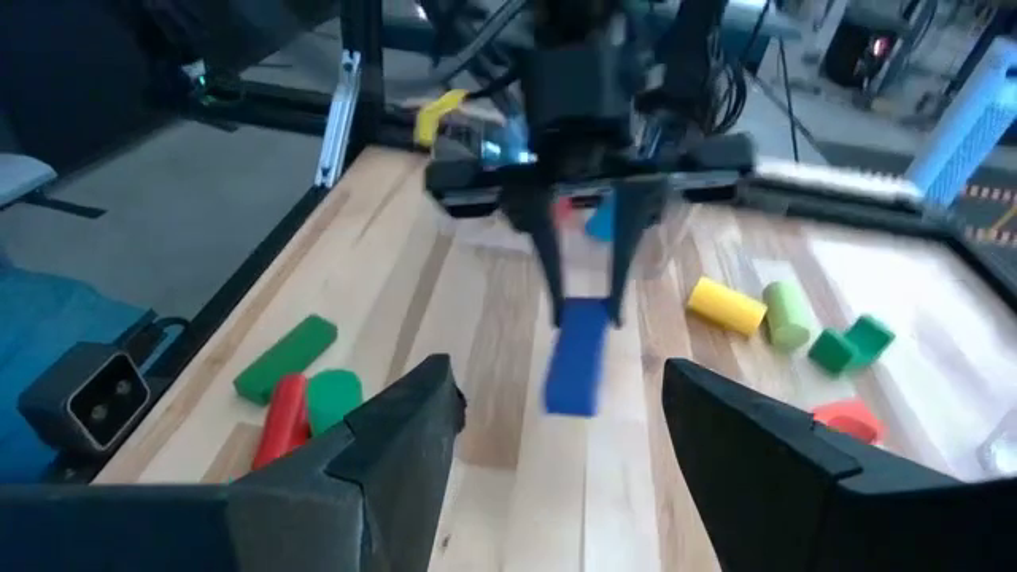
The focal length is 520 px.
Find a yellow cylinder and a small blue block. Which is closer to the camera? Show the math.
Yellow cylinder: pixel (722, 304), depth ≈ 44.5 cm
Small blue block: pixel (574, 372), depth ≈ 24.5 cm
Compare the depths: 24.5 < 44.5
Closer: small blue block
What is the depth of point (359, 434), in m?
0.07
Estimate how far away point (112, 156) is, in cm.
211.1
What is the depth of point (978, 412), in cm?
41.4
